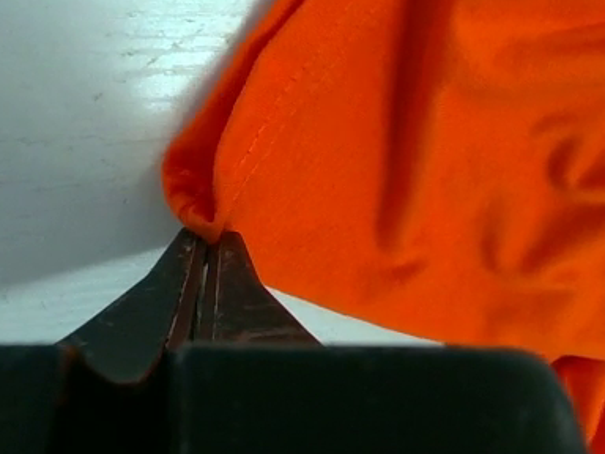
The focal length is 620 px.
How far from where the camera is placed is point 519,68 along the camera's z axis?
15.0 centimetres

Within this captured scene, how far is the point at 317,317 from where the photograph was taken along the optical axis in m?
0.185

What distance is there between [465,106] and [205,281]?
0.081 metres

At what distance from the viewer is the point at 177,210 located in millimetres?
142

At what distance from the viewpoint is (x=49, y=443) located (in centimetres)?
3.6

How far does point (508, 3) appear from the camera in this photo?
0.137 meters

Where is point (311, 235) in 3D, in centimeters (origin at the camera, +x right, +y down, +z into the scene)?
(0.2, 0.2, 16.4)

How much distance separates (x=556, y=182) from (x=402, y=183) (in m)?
0.050

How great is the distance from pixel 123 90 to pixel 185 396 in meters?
0.104

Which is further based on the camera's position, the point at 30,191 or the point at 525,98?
the point at 525,98

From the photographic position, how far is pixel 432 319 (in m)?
0.198

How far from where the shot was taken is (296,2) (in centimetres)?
13.0

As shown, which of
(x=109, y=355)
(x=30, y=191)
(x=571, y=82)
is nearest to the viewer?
(x=109, y=355)

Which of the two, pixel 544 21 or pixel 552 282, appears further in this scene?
pixel 552 282

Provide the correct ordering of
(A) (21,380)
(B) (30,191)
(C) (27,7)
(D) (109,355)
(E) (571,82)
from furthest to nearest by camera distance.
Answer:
1. (E) (571,82)
2. (B) (30,191)
3. (C) (27,7)
4. (D) (109,355)
5. (A) (21,380)

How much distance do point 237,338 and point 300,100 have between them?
7.1 cm

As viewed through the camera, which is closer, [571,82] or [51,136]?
[51,136]

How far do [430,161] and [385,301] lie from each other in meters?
0.048

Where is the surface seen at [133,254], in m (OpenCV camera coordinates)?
(-0.042, 0.007, 0.150)

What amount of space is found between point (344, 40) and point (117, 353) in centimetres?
8.9

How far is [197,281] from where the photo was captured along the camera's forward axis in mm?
108

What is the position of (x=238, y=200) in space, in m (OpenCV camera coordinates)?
(-0.015, -0.006, 0.148)

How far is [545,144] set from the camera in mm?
172
